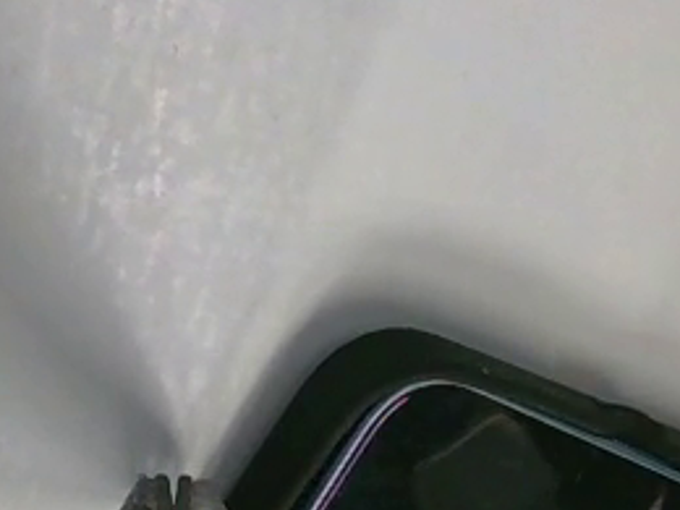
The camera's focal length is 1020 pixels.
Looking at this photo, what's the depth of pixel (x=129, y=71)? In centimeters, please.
12 cm
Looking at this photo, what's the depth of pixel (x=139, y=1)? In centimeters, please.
12 cm
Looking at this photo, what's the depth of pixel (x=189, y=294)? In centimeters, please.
14 cm
